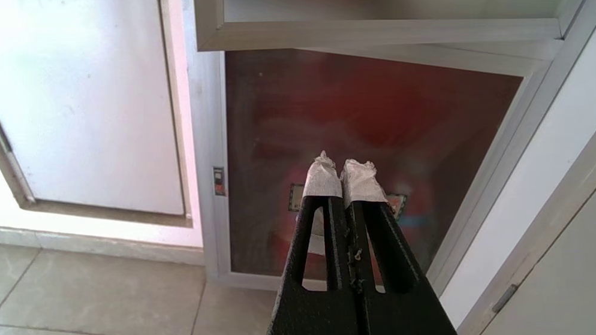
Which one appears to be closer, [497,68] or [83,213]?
[497,68]

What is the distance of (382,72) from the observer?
2.349ft

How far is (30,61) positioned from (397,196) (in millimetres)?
965

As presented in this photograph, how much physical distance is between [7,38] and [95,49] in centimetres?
20.9

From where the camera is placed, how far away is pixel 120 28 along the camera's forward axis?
92.4 centimetres

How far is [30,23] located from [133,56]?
23.9 cm

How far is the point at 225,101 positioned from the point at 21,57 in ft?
1.975

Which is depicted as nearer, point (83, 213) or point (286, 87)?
point (286, 87)

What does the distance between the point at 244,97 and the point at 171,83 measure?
1.073 feet

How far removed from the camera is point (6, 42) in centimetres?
96.0

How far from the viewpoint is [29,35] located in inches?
37.26

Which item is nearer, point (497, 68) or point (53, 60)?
point (497, 68)

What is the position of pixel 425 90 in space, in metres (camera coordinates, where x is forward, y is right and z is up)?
(0.731, 0.241, 0.145)

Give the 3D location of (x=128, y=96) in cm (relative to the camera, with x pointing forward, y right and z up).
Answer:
(102.8, -44.4, 18.5)

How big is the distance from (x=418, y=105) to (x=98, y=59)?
77.2cm

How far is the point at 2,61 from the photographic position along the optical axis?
98.8 centimetres

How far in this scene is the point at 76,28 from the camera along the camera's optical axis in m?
0.930

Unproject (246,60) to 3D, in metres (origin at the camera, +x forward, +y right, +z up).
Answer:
(0.719, -0.094, 0.196)

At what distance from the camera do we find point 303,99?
75.9 cm

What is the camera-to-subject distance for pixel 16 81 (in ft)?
3.346

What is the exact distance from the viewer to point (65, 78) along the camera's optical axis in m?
1.007
